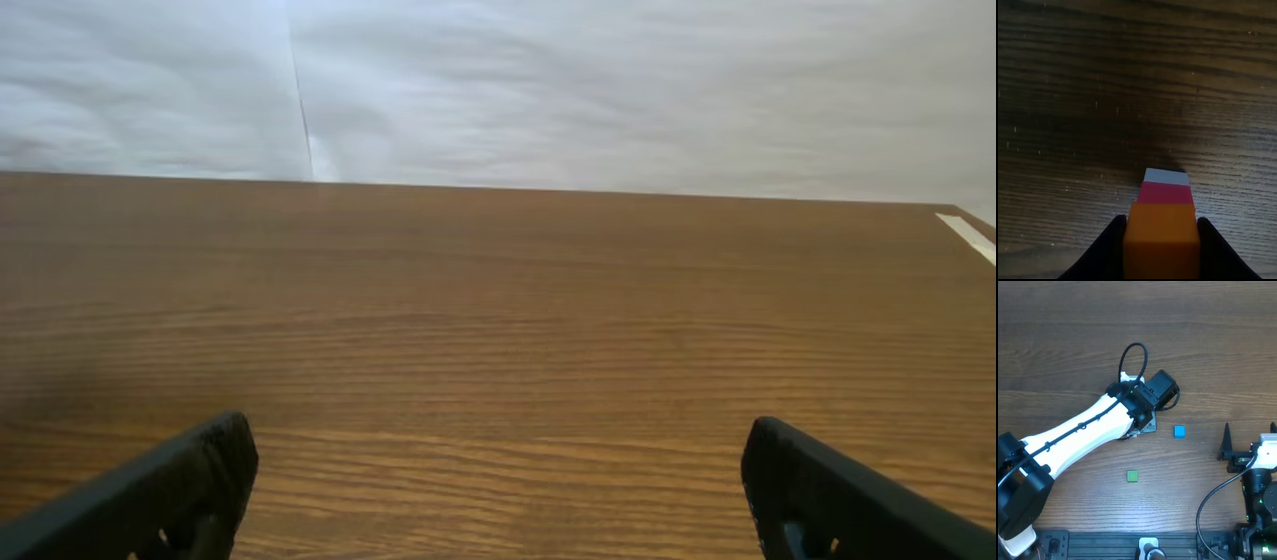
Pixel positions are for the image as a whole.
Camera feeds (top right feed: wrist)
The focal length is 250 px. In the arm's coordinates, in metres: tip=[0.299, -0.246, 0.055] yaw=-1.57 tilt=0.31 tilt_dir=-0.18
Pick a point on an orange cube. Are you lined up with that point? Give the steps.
Orange cube: at (1160, 232)
Going straight down, the gripper lands at: (1158, 233)
Offset right in the picture: about 0.001 m
Offset up in the picture: about 0.007 m
Picture right, in the arm's axes = (cos(yaw), sin(yaw)) = (cos(-1.57), sin(-1.57)) = (0.001, -1.000)
Picture up, in the arm's axes = (-sin(yaw), cos(yaw)) = (1.000, 0.001)
Move = offset right * picture right + offset up * picture up = 0.001 * (0.001, -1.000) + 0.007 * (1.000, 0.001) = (0.007, -0.001) m
New position = tip + move = (0.299, -0.246) + (0.007, -0.001) = (0.306, -0.247) m
Length of the move = sqrt(0.007^2 + (-0.001)^2) = 0.007 m
Lined up (within 0.02 m)? 0.007 < 0.02, so yes
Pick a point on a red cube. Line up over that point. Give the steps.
Red cube: at (1167, 193)
Going straight down, the gripper lands at: (1158, 233)
Offset right in the picture: about 0.004 m
Offset up in the picture: about 0.007 m
Picture right, in the arm's axes = (cos(yaw), sin(yaw)) = (cos(-1.57), sin(-1.57)) = (0.001, -1.000)
Picture up, in the arm's axes = (-sin(yaw), cos(yaw)) = (1.000, 0.001)
Move = offset right * picture right + offset up * picture up = 0.004 * (0.001, -1.000) + 0.007 * (1.000, 0.001) = (0.007, -0.004) m
New position = tip + move = (0.299, -0.246) + (0.007, -0.004) = (0.306, -0.250) m
Length of the move = sqrt(0.007^2 + (-0.004)^2) = 0.008 m
Already lined up (within 0.02 m)? 0.008 < 0.02, so yes
